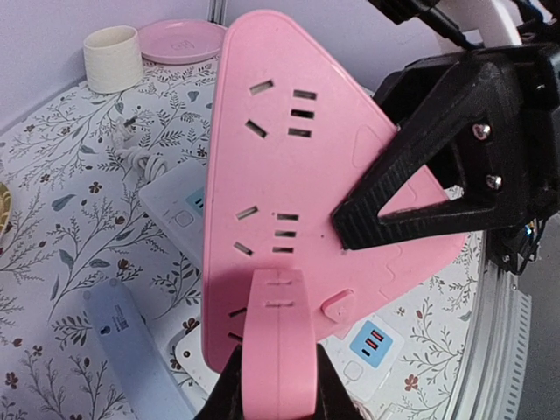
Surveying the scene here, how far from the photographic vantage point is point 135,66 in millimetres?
406

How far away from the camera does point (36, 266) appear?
9.43 inches

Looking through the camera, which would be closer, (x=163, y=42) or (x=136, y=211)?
(x=136, y=211)

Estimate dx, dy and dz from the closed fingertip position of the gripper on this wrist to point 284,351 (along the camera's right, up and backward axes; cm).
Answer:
(0.1, 1.9, 3.2)

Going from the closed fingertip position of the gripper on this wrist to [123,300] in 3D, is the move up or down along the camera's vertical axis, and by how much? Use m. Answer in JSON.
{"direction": "down", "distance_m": 0.029}

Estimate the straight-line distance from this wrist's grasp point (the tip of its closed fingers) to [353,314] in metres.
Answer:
0.04

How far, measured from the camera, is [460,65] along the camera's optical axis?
8.5 cm

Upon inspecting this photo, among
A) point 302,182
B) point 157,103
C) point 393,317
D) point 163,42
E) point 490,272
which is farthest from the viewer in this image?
point 163,42

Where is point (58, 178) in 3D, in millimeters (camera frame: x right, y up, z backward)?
(-276, 35, -305)

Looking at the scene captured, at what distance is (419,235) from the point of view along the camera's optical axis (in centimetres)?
10.3

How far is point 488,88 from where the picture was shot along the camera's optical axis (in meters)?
0.08

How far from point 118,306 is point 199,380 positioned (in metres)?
0.09

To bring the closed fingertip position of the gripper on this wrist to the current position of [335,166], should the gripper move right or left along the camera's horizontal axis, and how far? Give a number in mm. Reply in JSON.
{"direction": "right", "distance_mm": 19}

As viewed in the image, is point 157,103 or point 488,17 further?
point 157,103

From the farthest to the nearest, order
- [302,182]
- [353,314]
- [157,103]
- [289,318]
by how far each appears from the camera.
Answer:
[157,103]
[353,314]
[302,182]
[289,318]

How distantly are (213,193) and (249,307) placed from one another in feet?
0.13

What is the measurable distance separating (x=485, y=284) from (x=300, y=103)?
15.76 inches

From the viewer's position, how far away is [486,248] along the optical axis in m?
0.37

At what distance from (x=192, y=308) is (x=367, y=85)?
58.8 cm

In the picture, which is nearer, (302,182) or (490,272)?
(302,182)

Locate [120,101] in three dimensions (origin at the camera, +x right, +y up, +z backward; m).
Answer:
(-0.246, 0.165, -0.404)

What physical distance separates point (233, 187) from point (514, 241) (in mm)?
494

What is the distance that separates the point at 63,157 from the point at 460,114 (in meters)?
0.42

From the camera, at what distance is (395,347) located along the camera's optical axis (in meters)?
0.24

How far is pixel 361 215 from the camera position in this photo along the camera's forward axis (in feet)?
0.33

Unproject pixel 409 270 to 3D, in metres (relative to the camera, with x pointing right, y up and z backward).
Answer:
(0.057, -0.028, -0.119)

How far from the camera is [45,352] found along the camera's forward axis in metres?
0.20
